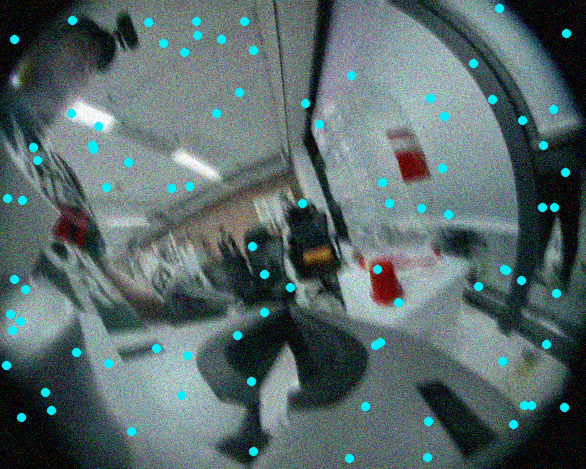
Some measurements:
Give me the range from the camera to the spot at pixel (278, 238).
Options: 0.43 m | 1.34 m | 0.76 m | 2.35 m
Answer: 1.34 m
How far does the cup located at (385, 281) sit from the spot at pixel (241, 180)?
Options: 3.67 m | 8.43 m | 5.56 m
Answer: 3.67 m
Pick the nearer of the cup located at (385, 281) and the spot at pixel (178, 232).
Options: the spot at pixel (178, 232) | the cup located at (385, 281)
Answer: the cup located at (385, 281)
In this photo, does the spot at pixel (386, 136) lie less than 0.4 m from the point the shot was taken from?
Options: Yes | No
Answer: Yes
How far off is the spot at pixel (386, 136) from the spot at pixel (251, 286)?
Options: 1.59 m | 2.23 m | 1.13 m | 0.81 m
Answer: 1.59 m
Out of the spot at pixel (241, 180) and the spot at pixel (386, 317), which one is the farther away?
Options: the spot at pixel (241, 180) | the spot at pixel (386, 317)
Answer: the spot at pixel (241, 180)
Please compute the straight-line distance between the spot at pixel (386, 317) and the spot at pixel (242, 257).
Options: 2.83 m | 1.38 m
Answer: 1.38 m
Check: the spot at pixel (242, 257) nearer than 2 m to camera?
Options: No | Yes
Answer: Yes
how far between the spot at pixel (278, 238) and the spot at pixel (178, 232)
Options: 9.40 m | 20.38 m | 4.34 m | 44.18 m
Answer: 4.34 m
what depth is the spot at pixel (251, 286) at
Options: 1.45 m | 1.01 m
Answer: 1.45 m
